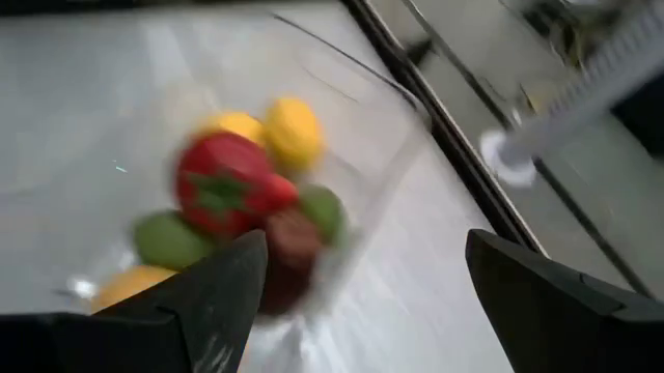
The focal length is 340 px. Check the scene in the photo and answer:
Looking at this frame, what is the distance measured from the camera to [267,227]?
0.649ft

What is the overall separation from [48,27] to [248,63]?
0.596ft

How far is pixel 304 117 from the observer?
28.5cm

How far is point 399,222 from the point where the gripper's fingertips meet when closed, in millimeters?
218

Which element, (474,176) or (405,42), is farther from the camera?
(405,42)

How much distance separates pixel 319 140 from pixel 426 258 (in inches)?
5.74

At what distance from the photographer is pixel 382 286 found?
0.288m

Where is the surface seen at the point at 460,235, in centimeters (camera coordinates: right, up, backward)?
(12.3, -4.5, -33.3)

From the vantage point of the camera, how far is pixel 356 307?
0.274 metres

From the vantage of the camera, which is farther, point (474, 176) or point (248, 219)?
point (474, 176)

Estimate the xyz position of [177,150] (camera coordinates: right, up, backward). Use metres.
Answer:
(-0.136, 0.033, -0.292)

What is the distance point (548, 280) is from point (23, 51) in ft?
1.359

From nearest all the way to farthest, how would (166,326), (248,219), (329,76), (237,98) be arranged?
1. (166,326)
2. (248,219)
3. (237,98)
4. (329,76)

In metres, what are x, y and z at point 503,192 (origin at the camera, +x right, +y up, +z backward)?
(0.180, -0.003, -0.361)

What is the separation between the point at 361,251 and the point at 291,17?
0.296 m

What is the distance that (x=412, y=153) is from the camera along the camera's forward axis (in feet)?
1.190

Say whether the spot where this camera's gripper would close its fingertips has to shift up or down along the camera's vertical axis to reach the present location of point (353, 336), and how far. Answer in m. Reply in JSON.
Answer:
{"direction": "down", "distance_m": 0.096}

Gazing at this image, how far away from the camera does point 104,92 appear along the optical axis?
299 millimetres

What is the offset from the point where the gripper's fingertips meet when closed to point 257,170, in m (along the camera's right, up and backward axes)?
(-0.057, 0.030, -0.095)

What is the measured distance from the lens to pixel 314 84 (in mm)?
370

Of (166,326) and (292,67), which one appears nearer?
(166,326)

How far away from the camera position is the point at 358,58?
1.335ft

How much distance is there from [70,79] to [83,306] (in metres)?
0.200

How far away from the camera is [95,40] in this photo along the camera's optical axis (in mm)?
321

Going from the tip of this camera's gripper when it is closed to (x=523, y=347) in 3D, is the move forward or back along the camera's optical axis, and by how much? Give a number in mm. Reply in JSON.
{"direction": "back", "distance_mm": 29}

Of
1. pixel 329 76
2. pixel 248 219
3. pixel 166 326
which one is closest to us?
pixel 166 326

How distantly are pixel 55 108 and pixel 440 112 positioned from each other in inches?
14.80
